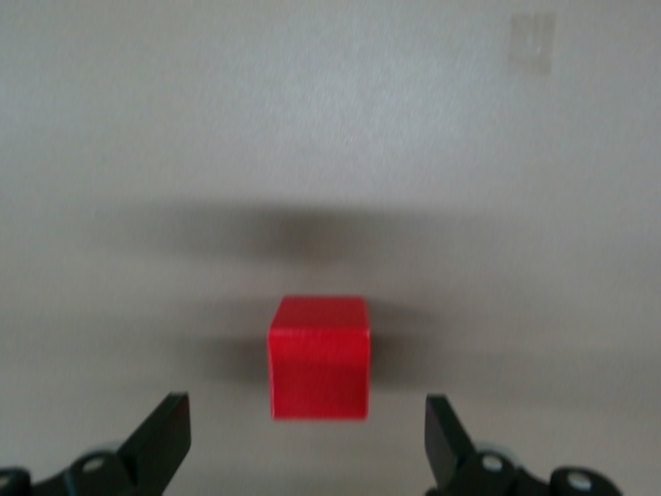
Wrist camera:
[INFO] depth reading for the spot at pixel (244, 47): 20.6 cm
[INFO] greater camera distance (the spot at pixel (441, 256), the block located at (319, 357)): the spot at pixel (441, 256)
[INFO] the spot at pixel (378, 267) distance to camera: 23.2 cm
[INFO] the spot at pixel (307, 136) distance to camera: 21.6 cm
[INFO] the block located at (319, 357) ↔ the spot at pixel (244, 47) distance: 16.2 cm
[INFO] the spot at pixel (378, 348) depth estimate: 24.4 cm
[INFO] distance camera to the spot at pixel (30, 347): 24.4 cm
